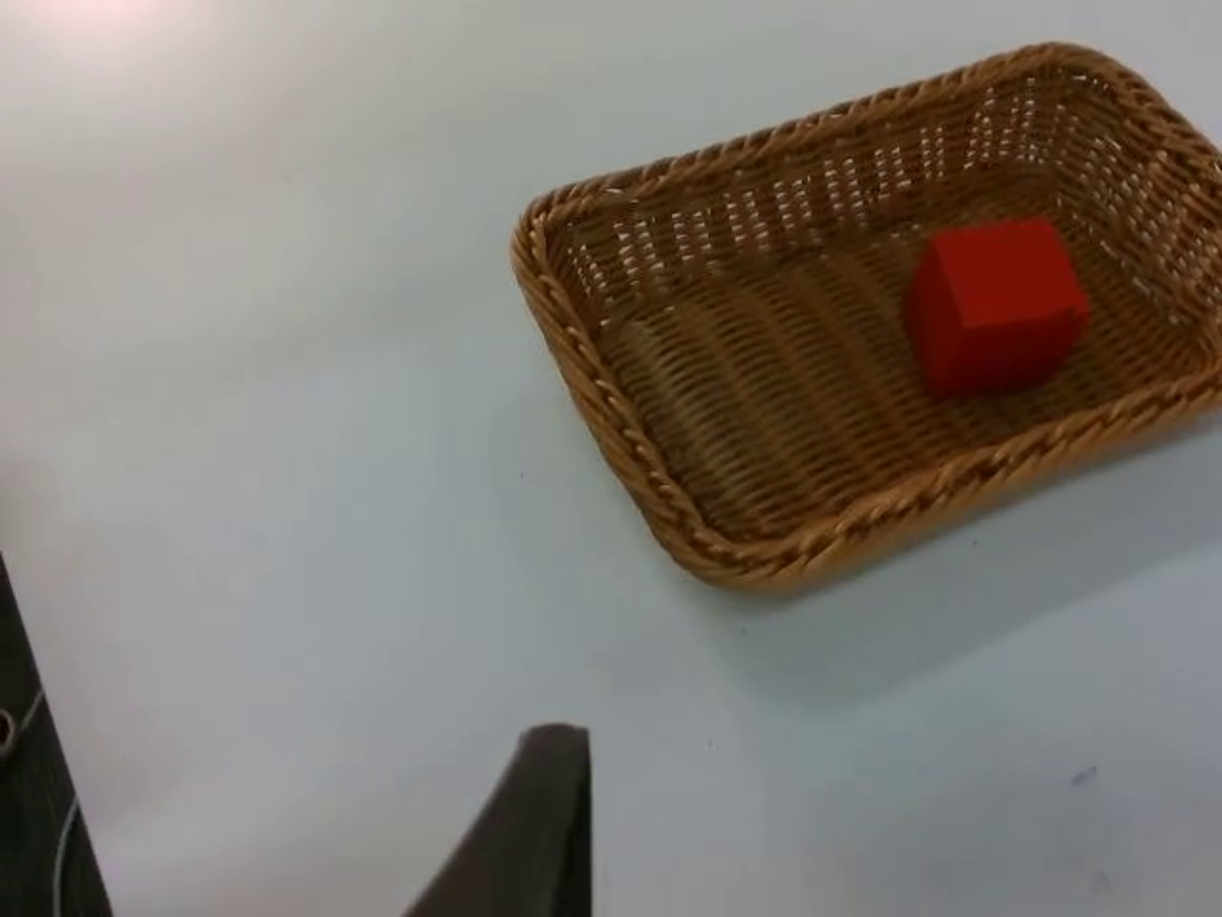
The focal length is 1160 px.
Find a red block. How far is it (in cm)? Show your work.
Location: (995, 306)
Edge pixels: (905, 319), (1085, 297)
Span in the image = sqrt((1085 - 905)^2 + (319 - 297)^2) = 181 px
True span ≈ 7.2 cm
Depth = focal length * true span / span in the image = 1160 * 7.2 / 181 = 46.1 cm
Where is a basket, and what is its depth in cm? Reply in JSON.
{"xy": [715, 291], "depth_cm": 51.0}
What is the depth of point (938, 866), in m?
0.40
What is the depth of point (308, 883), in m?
0.39
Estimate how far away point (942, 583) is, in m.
0.45
